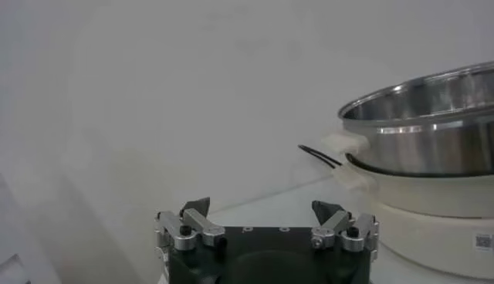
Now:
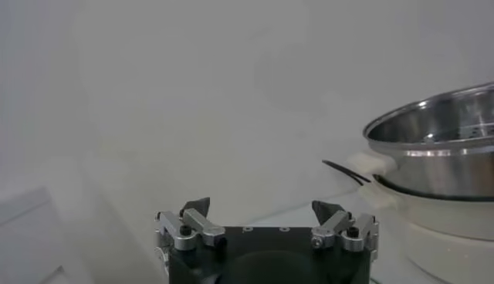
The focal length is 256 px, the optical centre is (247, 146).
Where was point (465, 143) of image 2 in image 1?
[435, 118]
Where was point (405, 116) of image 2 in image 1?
[380, 101]
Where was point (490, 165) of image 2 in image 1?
[459, 141]
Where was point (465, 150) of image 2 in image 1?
[435, 125]
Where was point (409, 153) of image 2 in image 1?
[382, 130]
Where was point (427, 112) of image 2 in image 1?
[401, 97]
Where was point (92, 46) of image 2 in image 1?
[54, 16]
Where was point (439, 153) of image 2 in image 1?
[410, 130]
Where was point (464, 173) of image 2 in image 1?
[433, 149]
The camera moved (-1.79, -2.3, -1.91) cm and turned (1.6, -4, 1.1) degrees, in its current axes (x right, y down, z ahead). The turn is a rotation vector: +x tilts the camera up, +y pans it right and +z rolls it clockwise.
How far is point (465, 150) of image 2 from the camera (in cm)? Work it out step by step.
In image 1: (435, 125)
Lens distortion: small
With the camera's turn undone = (435, 125) rotated by (-1.6, 4, -1.1) degrees = (463, 127)
Disparity in y = 127 - 150 = -23 px
Pixels from centre = 127 - 146 = -19 px
Depth = (focal length · move down - pixels from centre · move ahead) / disparity = (256 · (-2.3) - (-19) · (-1.91)) / (-23) = (-588.8 - 36.29) / (-23) = -625.09 / (-23) = 27.2 cm
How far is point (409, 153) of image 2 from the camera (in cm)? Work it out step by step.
In image 1: (382, 130)
Lens distortion: small
With the camera's turn undone = (382, 130) rotated by (-1.6, 4, -1.1) degrees = (405, 134)
Disparity in y = 134 - 153 = -19 px
Pixels from centre = 134 - 146 = -12 px
Depth = (focal length · move down - pixels from centre · move ahead) / disparity = (256 · (-2.3) - (-12) · (-1.91)) / (-19) = (-588.8 - 22.92) / (-19) = -611.72 / (-19) = 32.2 cm
